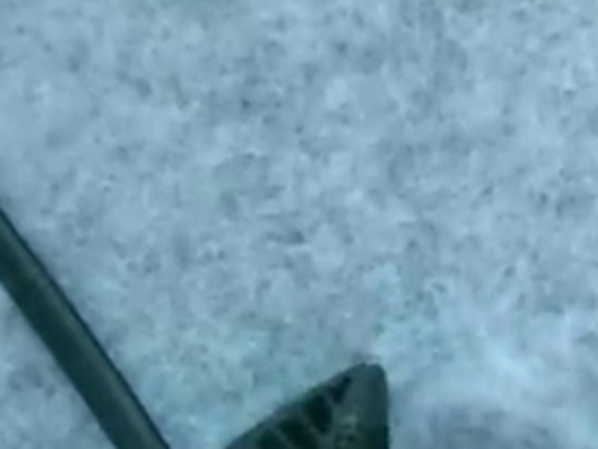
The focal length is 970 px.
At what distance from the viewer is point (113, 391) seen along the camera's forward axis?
0.406 ft

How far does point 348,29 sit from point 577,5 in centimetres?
2.8

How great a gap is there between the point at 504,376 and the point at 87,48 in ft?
0.213

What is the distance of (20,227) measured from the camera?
12.8 centimetres

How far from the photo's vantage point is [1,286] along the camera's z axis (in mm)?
129

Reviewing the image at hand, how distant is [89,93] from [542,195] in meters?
0.057

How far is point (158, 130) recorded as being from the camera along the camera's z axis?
0.124 meters

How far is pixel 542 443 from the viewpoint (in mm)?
117

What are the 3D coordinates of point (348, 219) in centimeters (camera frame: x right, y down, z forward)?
(0.6, -0.1, 12.0)

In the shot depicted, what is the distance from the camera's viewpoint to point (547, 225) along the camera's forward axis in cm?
11.6

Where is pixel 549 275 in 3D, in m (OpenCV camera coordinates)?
(0.030, 0.006, 0.116)

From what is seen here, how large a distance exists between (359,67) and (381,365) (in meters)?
0.037

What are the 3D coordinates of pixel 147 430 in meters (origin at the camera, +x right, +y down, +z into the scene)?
(-0.018, 0.025, 0.124)

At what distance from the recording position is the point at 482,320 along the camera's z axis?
0.387 feet

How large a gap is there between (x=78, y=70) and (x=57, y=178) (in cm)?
1.4

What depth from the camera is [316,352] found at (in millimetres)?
122

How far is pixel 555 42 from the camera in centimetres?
11.5

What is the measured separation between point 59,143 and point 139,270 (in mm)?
18
